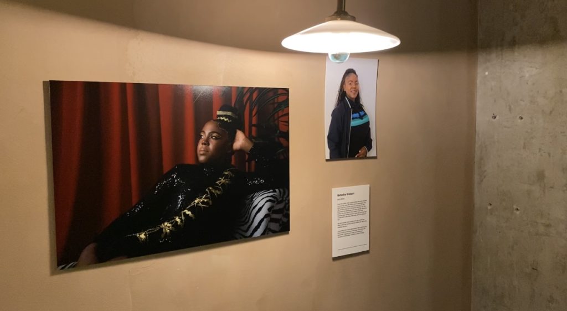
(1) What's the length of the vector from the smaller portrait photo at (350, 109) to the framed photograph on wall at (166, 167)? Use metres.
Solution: 0.82
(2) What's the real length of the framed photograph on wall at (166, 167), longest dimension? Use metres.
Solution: 0.81
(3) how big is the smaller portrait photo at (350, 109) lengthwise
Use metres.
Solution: 0.42
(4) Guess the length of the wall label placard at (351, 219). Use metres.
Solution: 0.29
